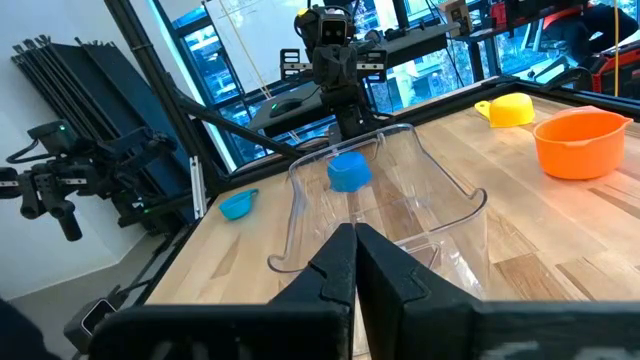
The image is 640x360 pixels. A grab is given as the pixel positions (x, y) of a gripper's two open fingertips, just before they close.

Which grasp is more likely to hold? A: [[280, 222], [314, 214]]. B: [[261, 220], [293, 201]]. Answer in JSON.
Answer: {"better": "A", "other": "misses"}

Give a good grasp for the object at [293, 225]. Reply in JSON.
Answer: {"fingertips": [[286, 223], [306, 217]]}

